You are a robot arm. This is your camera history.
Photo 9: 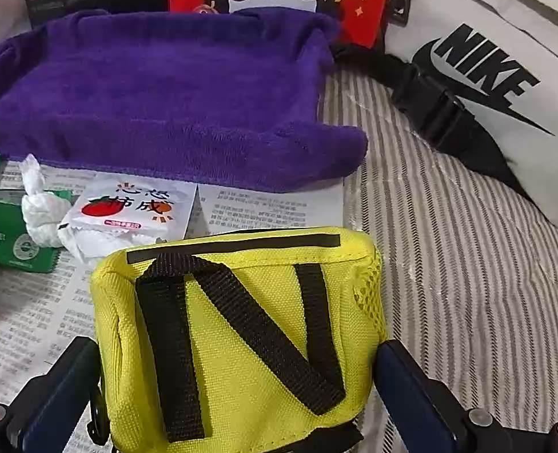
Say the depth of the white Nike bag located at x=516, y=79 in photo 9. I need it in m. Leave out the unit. 0.207
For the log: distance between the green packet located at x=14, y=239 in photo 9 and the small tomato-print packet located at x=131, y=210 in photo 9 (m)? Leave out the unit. 0.080
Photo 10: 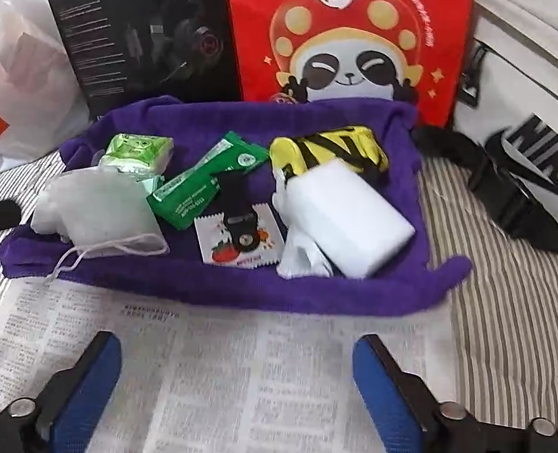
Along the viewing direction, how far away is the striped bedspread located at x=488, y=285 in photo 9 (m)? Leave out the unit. 0.186
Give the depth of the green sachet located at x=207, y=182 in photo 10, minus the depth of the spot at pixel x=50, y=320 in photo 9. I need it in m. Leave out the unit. 0.174
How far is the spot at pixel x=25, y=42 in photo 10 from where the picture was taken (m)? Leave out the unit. 0.298
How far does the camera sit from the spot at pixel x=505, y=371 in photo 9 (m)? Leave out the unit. 0.151
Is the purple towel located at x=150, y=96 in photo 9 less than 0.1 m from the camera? no
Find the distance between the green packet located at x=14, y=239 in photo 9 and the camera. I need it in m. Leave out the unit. 0.162
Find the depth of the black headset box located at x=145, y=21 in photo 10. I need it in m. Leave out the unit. 0.309
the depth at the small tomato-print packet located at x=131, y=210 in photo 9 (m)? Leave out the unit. 0.165
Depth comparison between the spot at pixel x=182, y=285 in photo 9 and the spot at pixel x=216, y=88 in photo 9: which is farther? spot at pixel x=216, y=88 in photo 9
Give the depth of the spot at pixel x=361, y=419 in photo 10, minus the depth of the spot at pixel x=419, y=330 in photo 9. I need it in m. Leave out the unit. 0.026
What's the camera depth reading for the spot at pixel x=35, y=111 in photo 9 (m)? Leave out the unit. 0.242
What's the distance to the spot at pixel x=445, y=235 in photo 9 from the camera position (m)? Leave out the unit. 0.206
